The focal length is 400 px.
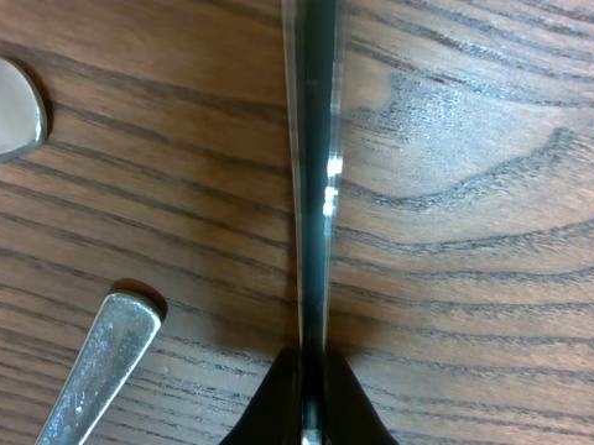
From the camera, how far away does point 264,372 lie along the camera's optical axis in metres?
0.096

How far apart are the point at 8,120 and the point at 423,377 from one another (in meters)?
0.107

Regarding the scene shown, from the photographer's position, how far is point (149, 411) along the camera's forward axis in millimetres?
101

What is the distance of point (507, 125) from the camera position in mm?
78

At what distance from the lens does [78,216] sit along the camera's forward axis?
89 millimetres

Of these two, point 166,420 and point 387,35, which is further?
point 166,420

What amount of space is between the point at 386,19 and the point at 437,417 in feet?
0.297

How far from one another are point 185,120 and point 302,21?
0.030 metres

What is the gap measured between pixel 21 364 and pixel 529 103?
12.9cm

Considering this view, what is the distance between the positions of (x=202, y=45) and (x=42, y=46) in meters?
0.032

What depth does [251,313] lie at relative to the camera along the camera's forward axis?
0.092 meters

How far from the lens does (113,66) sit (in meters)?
0.081

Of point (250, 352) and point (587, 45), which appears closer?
point (587, 45)

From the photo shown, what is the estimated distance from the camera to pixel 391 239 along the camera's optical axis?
0.086 m

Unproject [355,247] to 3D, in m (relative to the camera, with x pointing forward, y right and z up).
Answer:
(0.087, 0.013, -0.006)

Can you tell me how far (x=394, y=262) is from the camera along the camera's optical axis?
0.087 metres

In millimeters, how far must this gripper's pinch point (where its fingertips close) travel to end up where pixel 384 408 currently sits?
21

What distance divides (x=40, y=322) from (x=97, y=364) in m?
0.016

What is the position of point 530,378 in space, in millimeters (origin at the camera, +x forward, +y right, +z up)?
(92, 55, -37)

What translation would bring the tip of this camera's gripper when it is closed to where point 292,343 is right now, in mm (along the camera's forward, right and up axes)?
(-2, -4, 6)

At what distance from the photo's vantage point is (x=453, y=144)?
80 millimetres

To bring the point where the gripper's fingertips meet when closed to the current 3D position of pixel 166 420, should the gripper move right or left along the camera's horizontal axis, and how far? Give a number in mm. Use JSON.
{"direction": "left", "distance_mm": 36}

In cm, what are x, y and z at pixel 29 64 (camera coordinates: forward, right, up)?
(8.2, -5.3, 3.2)
